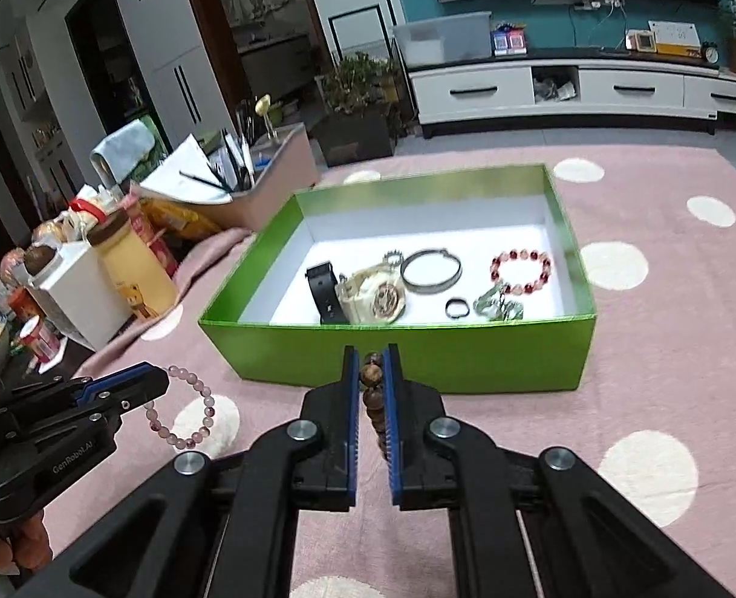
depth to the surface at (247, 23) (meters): 3.133
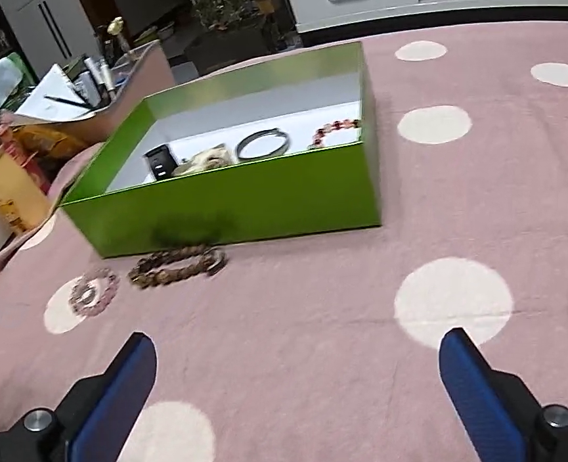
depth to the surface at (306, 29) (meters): 1.825
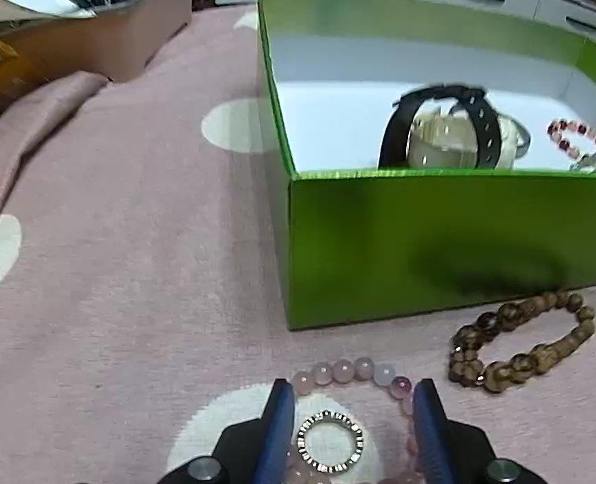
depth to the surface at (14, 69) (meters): 0.256
